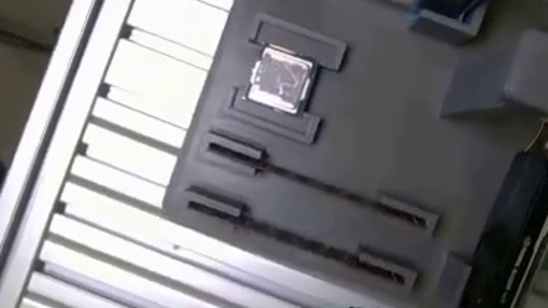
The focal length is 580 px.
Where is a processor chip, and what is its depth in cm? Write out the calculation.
Pixel: (282, 75)
Edges: (252, 70), (308, 89)
Size in pixels = √((308 - 252)² + (89 - 70)²) = 59 px
Physical size ≈ 3.5 cm
Depth = focal length × physical size / size in pixels = 580 × 3.5 / 59 = 34.4 cm
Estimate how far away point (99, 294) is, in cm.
37.0
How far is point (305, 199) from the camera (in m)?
0.36
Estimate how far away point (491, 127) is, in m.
0.36
